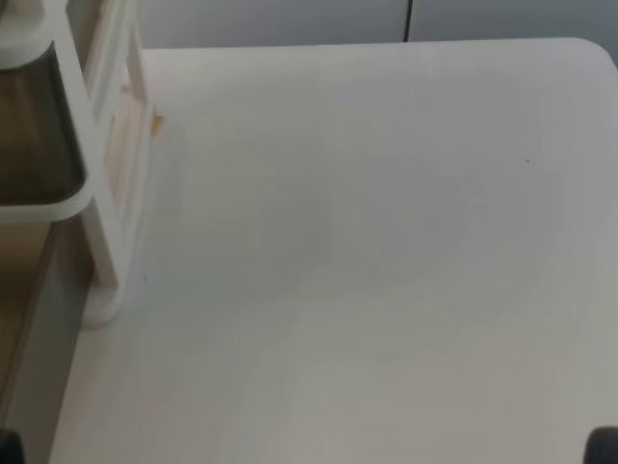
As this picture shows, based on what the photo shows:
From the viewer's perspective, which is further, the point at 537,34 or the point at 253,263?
the point at 537,34

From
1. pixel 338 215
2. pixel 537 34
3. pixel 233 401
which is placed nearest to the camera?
pixel 233 401

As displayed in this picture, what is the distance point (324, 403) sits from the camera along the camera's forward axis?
41.5 centimetres

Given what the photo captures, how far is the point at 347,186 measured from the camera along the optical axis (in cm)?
53.6

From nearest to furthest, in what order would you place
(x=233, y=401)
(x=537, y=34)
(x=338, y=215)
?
(x=233, y=401), (x=338, y=215), (x=537, y=34)

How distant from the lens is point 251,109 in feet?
1.95

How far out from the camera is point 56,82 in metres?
0.34

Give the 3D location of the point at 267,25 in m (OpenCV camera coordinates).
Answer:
(-0.041, -0.203, 0.749)

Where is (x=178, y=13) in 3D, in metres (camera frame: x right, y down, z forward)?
(-0.126, -0.211, 0.734)

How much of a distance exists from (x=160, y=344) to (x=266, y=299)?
2.79 inches

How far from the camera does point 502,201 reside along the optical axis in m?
0.53

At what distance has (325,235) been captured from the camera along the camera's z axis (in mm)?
503

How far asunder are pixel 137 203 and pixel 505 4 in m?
0.44

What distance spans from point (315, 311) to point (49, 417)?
0.17 metres

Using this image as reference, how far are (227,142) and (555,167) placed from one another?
0.785 feet

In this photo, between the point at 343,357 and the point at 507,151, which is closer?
the point at 343,357

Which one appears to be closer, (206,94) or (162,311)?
(162,311)

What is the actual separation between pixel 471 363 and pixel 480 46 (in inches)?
12.87

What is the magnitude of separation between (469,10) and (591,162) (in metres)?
0.26

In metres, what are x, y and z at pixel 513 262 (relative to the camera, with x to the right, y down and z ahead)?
(0.131, 0.020, 0.491)

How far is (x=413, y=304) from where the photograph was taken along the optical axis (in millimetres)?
464

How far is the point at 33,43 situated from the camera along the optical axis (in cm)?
31.7

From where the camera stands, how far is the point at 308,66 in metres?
0.64
